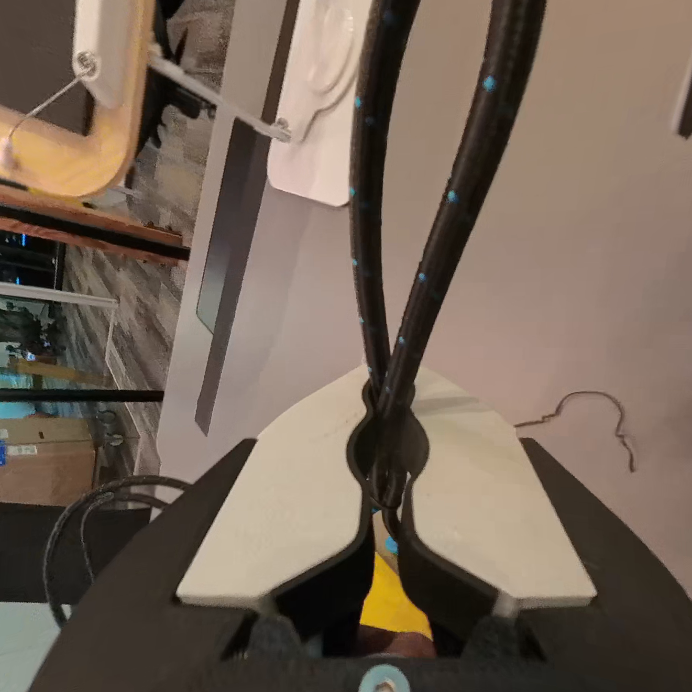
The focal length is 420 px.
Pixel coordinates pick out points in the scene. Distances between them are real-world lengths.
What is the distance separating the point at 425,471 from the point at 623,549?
0.036m

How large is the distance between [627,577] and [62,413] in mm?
5539

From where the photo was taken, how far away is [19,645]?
436.4 centimetres

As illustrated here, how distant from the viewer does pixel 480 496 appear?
7.4 centimetres

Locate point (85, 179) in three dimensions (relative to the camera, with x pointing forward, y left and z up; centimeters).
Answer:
(30.9, 16.4, 10.2)

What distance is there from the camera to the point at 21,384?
17.351ft

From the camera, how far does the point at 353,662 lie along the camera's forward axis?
47mm

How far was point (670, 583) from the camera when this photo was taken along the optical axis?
0.181 feet

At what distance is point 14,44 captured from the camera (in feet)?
0.949

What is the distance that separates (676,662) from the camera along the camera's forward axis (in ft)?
0.150

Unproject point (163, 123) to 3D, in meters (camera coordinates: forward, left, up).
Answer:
(3.172, 1.169, 1.426)

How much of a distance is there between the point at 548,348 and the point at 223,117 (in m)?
0.531

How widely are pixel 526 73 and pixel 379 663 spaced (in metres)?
0.076

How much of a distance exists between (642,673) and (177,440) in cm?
69.7

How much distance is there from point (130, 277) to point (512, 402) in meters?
3.977

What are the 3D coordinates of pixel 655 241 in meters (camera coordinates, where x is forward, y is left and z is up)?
(0.188, -0.143, 0.046)

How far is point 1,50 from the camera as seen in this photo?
291 millimetres

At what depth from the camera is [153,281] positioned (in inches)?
127.16
